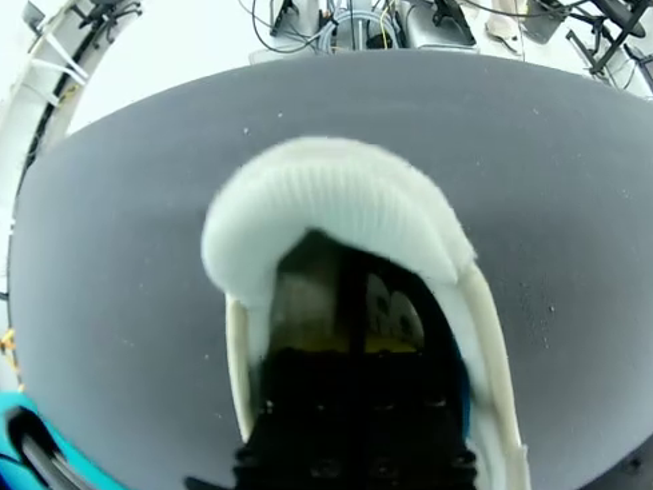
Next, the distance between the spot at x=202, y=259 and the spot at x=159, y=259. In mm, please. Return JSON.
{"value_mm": 40}
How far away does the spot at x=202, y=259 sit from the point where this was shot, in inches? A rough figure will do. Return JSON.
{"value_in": 7}
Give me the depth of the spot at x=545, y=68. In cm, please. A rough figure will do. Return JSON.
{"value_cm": 16}
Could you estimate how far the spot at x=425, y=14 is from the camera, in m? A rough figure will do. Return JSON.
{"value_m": 0.68}
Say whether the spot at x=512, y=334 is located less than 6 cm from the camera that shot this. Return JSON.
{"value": false}
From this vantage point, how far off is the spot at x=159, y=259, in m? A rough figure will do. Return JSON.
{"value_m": 0.18}
